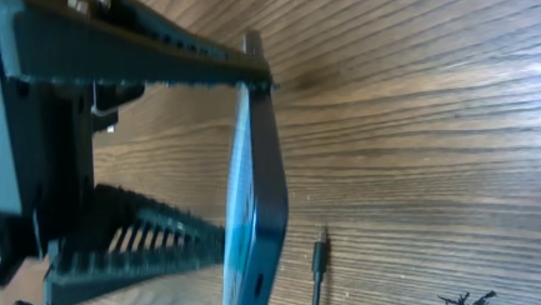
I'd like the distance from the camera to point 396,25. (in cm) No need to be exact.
24cm
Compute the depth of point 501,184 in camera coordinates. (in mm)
212mm
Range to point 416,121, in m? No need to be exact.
0.24m
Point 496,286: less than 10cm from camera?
No
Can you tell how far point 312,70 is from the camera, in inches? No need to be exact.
11in
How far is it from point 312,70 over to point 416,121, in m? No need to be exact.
0.08m
